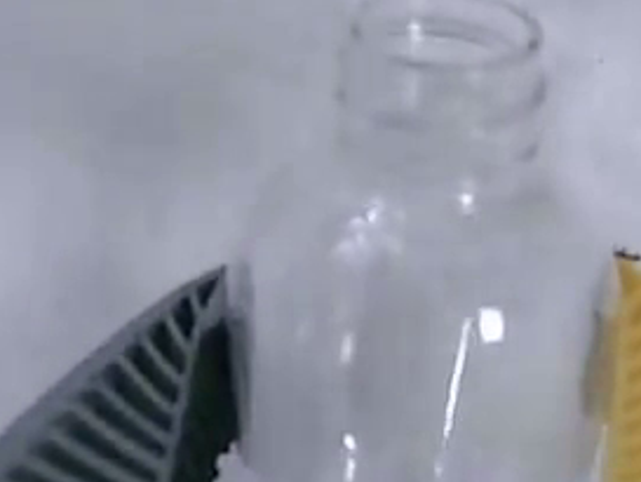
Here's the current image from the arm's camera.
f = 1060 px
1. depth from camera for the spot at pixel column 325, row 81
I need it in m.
I'd say 0.146 meters.
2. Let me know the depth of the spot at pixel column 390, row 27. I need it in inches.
5.5 inches from the camera.
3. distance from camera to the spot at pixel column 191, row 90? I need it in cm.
14.7 centimeters.
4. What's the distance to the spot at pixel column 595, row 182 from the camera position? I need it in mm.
That's 150 millimeters.
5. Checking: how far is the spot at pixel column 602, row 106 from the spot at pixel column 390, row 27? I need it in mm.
I get 32 millimeters.
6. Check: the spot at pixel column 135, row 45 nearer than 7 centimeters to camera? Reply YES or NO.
NO
